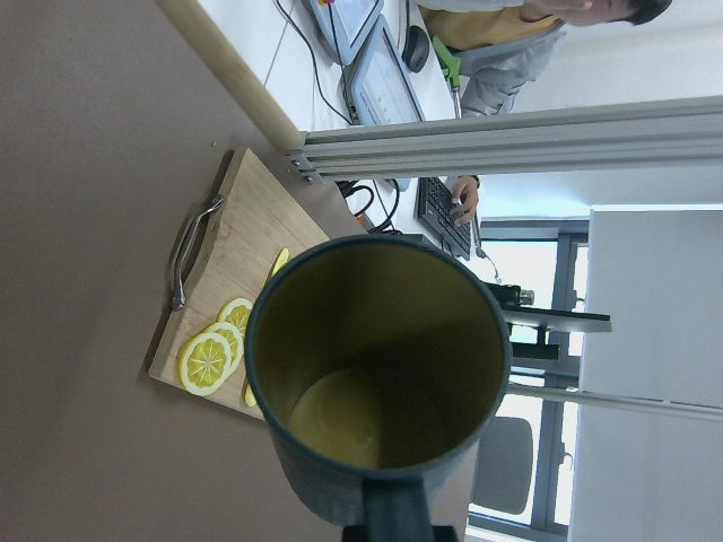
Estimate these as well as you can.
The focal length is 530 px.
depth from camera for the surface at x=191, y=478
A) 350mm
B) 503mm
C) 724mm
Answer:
B
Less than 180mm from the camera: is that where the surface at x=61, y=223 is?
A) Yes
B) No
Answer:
B
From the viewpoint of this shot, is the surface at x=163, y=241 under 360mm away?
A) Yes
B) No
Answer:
B
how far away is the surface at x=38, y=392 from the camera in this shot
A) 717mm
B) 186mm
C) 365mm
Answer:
C
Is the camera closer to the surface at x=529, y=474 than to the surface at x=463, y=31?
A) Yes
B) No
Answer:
B
